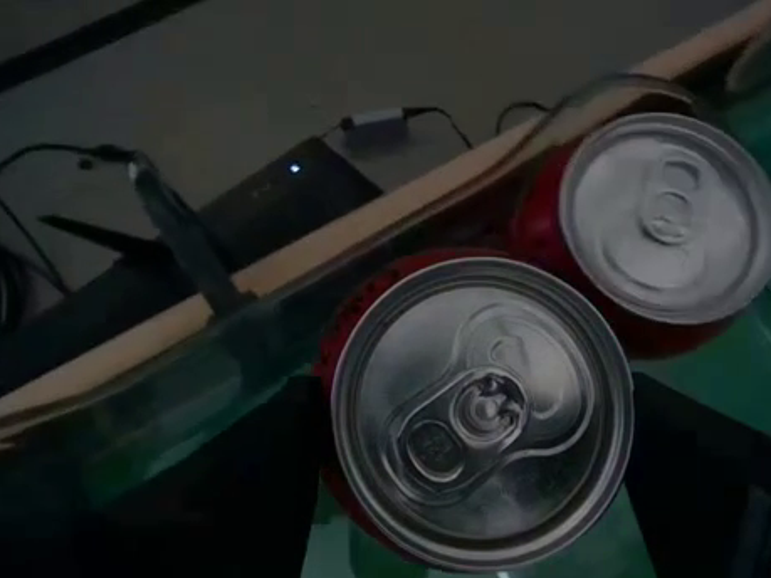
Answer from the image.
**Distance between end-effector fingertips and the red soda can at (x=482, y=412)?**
1.6 centimetres

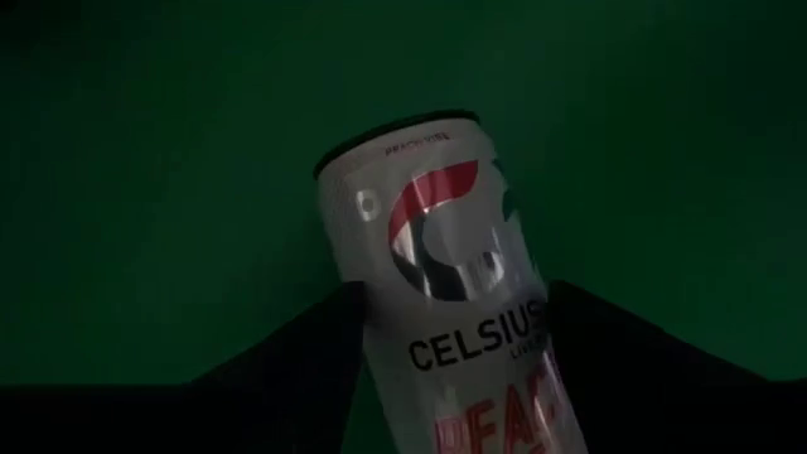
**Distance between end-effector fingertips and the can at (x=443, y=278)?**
1.4 centimetres

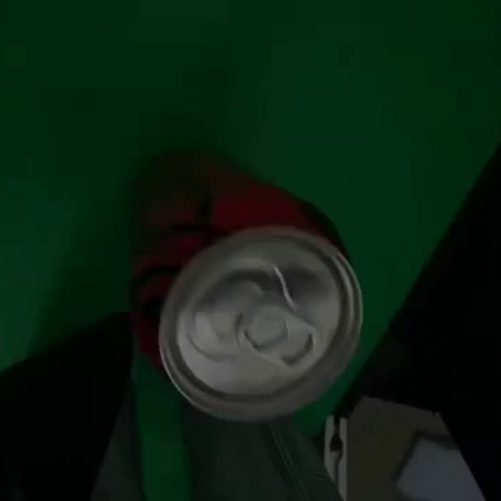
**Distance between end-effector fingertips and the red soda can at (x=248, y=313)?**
0.8 centimetres

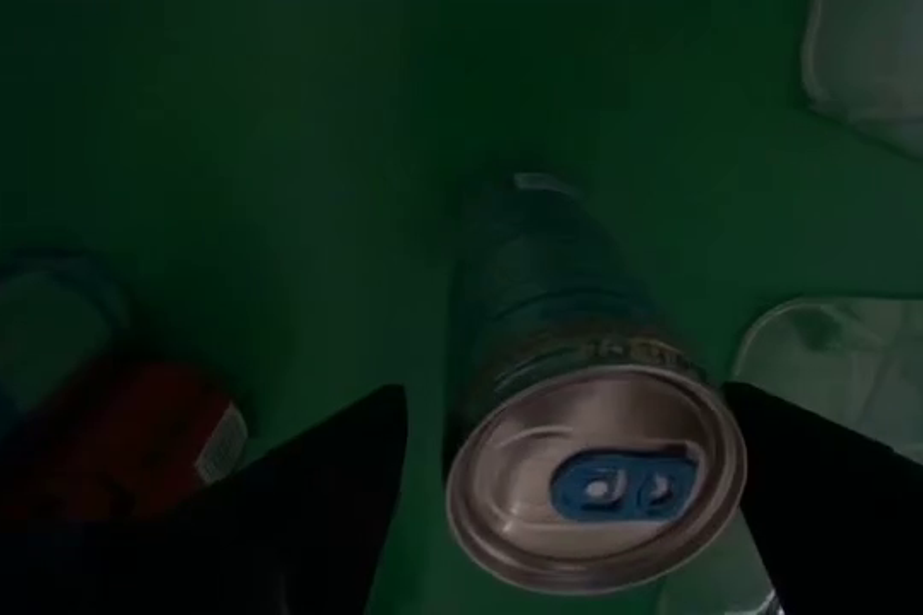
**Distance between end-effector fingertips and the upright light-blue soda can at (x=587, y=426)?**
2.2 centimetres

